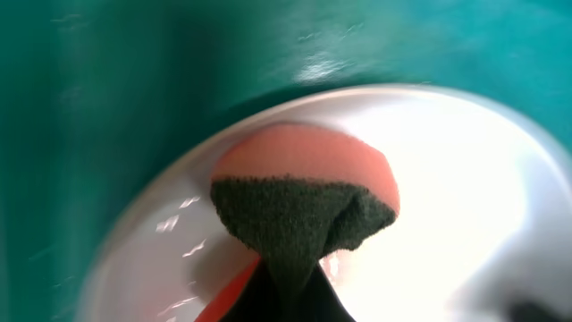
Depth-wise, which is further back, the point at column 205, row 254 or the point at column 165, row 42? Answer: the point at column 205, row 254
depth from camera for the point at column 68, row 230 Answer: about 10.3 cm
I'd like the distance from the camera to the point at column 132, row 172. Answer: about 9.9 cm
what depth is the point at column 349, row 88 at Answer: about 9.6 cm
